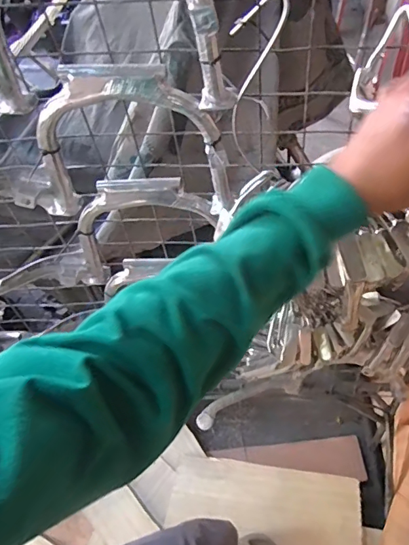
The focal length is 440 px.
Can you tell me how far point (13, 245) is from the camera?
80.6 centimetres

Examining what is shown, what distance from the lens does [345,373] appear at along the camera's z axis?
110.2cm

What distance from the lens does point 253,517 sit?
1.326 meters

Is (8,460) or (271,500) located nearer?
(8,460)

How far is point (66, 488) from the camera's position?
288mm

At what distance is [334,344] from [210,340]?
19.10 inches

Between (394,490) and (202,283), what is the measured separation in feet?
4.192

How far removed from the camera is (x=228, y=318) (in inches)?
12.62

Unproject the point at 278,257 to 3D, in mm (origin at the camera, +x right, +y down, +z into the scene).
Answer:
(53, -11, 307)

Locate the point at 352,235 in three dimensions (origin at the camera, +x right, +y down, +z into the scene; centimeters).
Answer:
(17.1, -4.3, 49.4)

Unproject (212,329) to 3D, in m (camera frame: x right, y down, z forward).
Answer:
(0.007, 0.040, 0.321)

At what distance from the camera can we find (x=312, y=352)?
2.420ft

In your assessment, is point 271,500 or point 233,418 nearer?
point 271,500

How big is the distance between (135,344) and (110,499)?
1362 mm

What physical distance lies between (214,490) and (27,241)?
993 millimetres

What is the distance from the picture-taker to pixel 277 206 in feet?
1.022

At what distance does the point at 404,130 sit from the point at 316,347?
50.1cm

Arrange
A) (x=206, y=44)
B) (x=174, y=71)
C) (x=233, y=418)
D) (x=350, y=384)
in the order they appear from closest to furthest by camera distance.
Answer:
(x=206, y=44) < (x=174, y=71) < (x=350, y=384) < (x=233, y=418)

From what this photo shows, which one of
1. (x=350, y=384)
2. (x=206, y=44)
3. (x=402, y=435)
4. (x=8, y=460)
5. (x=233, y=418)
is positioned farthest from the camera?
(x=233, y=418)

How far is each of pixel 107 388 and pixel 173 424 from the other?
6.8 cm

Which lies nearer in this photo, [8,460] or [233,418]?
[8,460]

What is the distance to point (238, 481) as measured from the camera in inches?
55.08

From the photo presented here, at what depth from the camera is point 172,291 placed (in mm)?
319
